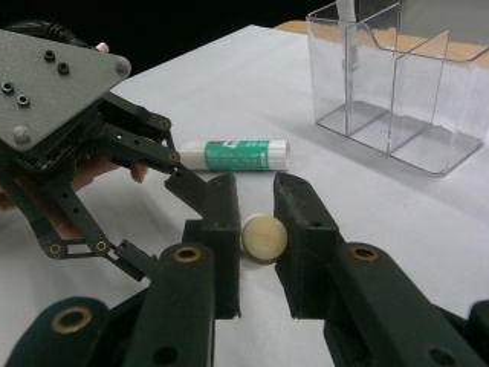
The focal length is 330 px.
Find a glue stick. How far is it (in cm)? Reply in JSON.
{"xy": [216, 155], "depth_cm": 28.5}
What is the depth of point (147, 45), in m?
1.033
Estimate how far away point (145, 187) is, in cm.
30.9
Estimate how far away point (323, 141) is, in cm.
30.1
